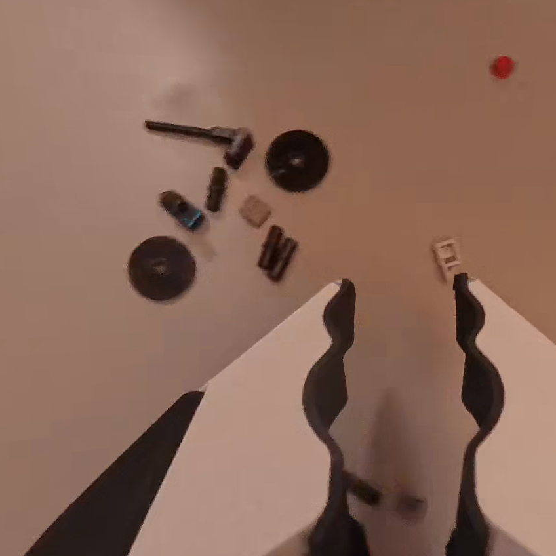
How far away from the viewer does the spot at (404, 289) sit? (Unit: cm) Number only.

19.1

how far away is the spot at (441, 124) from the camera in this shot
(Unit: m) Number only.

0.202

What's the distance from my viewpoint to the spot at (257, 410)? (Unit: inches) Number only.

3.5

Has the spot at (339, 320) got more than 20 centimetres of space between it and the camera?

no

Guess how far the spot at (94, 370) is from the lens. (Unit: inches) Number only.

8.2

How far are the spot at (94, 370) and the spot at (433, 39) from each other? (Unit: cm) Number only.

17.9

